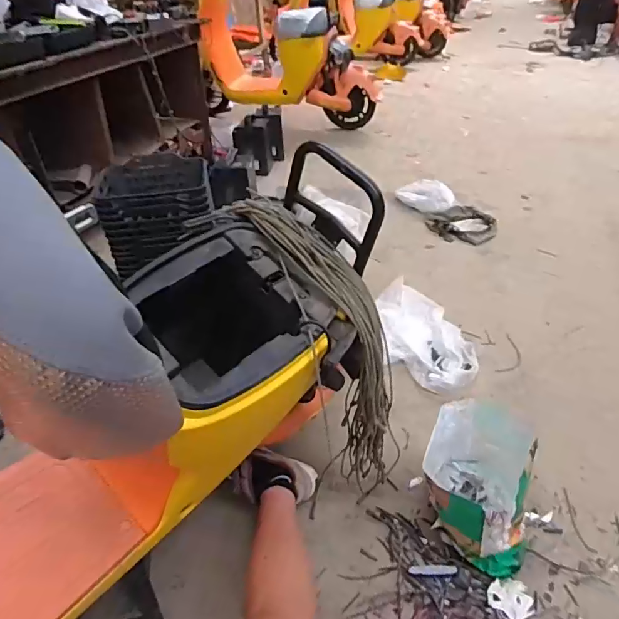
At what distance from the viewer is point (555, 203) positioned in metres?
2.129

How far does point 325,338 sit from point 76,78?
1.708 m

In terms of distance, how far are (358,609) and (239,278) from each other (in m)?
0.654

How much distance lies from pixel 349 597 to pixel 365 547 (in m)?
0.100

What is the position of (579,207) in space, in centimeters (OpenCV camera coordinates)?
(122.6, -46.2, 209.6)

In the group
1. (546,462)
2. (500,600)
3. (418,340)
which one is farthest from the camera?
(418,340)

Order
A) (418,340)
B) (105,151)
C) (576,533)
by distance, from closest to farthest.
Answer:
1. (576,533)
2. (418,340)
3. (105,151)

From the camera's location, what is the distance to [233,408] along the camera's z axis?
614mm

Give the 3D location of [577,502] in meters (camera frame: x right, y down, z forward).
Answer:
(0.589, 0.425, 1.004)

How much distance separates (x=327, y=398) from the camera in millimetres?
1075

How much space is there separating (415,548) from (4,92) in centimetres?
178.9

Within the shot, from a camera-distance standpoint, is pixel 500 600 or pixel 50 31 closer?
pixel 500 600

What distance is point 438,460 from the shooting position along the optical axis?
1027mm

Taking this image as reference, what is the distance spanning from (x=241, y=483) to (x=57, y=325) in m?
0.622

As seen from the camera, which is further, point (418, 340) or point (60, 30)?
point (60, 30)

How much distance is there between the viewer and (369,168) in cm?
272.0

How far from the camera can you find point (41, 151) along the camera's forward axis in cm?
175.5

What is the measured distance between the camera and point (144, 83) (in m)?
2.120

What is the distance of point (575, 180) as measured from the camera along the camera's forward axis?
235.7cm

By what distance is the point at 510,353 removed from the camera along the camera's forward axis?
4.571 ft

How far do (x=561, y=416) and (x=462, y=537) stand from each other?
0.488 m

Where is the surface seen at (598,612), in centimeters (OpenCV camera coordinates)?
(53.4, 55.9, 84.0)
